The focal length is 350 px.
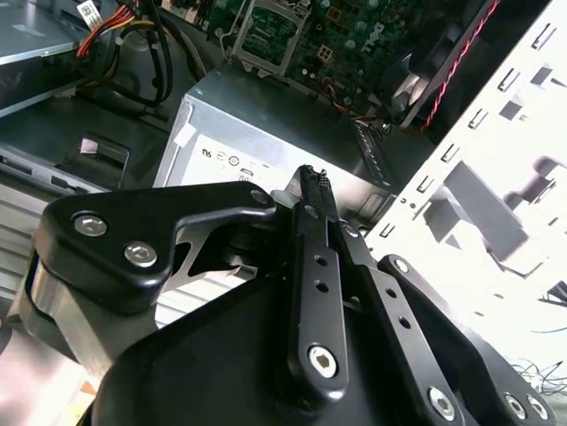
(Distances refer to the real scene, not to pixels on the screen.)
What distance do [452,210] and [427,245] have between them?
0.237 ft

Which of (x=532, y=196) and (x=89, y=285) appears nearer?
(x=89, y=285)

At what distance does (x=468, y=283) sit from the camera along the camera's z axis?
18.77 inches

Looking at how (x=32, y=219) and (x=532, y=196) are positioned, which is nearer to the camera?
(x=32, y=219)

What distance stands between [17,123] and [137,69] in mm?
119

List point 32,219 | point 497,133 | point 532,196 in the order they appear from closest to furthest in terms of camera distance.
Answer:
point 32,219 → point 497,133 → point 532,196

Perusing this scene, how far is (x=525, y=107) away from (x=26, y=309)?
39.3cm

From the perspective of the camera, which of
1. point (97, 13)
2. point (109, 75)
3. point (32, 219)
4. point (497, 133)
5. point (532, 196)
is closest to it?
point (32, 219)

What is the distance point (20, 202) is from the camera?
22.6 cm

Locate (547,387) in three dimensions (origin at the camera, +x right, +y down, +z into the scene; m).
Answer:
(1.483, 0.976, 1.966)

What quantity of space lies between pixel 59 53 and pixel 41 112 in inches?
2.19

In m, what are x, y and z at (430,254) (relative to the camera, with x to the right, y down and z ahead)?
(0.189, 0.053, 0.452)

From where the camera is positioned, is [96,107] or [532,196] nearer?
[96,107]

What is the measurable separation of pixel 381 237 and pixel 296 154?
0.076 metres

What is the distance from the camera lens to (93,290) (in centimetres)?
7.0

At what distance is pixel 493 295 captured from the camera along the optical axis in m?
0.487

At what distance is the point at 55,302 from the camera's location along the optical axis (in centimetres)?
7.6

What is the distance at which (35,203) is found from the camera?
0.225 metres

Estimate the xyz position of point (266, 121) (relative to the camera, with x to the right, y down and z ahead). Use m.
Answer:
(-0.011, -0.058, 0.225)

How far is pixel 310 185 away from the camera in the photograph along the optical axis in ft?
0.481

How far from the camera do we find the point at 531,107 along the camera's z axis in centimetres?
33.7

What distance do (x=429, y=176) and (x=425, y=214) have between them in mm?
231

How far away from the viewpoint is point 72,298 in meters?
0.071
